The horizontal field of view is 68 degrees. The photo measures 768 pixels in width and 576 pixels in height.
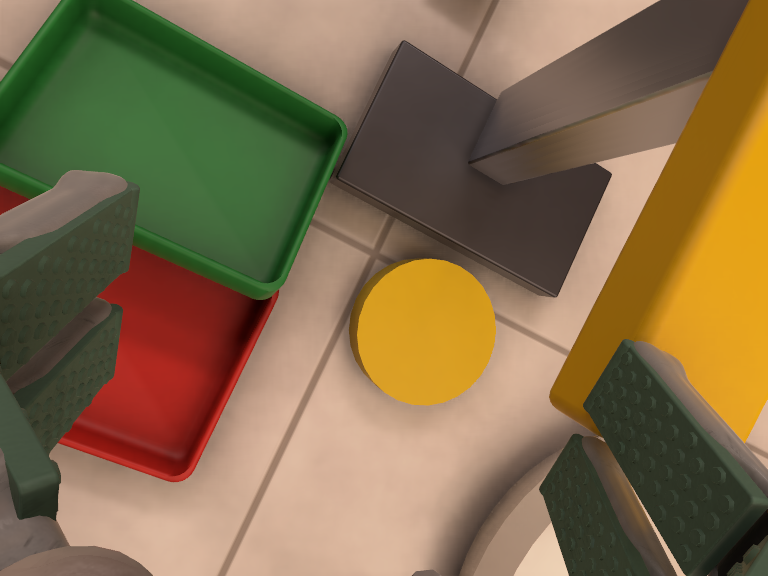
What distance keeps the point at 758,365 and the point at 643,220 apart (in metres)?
0.046

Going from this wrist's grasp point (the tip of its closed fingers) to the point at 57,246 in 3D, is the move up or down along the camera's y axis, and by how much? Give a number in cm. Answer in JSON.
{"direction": "up", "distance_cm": 2.3}

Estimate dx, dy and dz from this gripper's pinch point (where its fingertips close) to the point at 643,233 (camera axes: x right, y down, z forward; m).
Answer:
(0.073, -0.031, 0.016)

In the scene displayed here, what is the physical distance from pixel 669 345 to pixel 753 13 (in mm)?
93

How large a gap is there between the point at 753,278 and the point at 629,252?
29 mm

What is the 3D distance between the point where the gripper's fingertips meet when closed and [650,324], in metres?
0.068

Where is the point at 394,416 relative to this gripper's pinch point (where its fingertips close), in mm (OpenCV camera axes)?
(11, 65, 224)

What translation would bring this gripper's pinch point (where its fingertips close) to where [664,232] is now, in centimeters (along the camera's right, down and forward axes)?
(7.5, -3.0, 0.9)

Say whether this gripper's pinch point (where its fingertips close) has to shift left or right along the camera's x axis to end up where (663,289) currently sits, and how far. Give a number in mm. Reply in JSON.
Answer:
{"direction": "right", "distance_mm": 71}

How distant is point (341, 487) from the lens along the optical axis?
0.353 meters

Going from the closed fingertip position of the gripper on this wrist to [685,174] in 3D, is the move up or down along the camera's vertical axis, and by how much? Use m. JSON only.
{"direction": "up", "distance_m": 0.045}

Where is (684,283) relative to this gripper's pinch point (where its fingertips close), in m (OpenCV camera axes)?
(0.076, -0.017, 0.000)

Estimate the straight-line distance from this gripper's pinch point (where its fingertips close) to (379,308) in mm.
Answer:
195

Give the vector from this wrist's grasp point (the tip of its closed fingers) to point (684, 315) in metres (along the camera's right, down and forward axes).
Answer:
(0.076, -0.009, 0.001)

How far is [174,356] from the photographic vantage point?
0.317 metres

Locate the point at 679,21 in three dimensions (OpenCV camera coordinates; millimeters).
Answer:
(103, -93, 198)

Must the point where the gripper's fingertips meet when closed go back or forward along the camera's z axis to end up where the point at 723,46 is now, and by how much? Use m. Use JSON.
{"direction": "forward", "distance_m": 0.035}

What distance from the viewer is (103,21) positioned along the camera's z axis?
297 mm

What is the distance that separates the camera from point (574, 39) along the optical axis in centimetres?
37.9

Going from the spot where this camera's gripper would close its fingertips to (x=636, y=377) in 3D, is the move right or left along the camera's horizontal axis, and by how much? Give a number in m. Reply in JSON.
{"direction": "right", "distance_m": 0.058}
